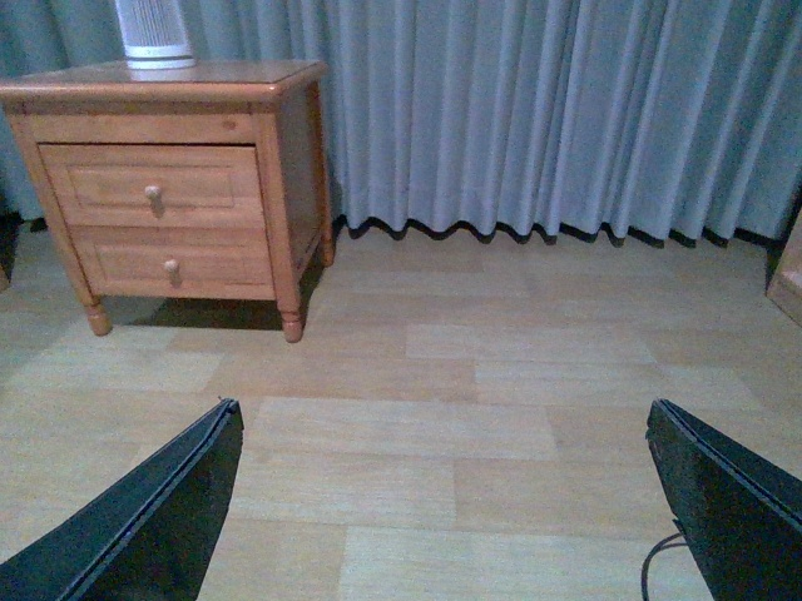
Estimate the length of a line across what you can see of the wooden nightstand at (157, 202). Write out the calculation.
Physical size: about 56.4 cm
Edges: (41, 204), (328, 200)
Apparent size = sqrt((328 - 41)^2 + (204 - 200)^2) = 287 px
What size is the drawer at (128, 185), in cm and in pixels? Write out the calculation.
Physical size: about 35.5 cm
Edges: (52, 185), (258, 187)
Apparent size = sqrt((258 - 52)^2 + (187 - 185)^2) = 206 px
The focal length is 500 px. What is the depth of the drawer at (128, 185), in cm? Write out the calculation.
Distance from the camera = focal length * physical size / apparent size = 500 * 35.5 / 206 = 86.2 cm
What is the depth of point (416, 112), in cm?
121.9
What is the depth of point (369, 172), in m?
1.30
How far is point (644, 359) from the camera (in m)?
1.01
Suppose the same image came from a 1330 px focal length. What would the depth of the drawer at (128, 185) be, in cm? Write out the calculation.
Distance from the camera = focal length * physical size / apparent size = 1330 * 35.5 / 206 = 229.2 cm
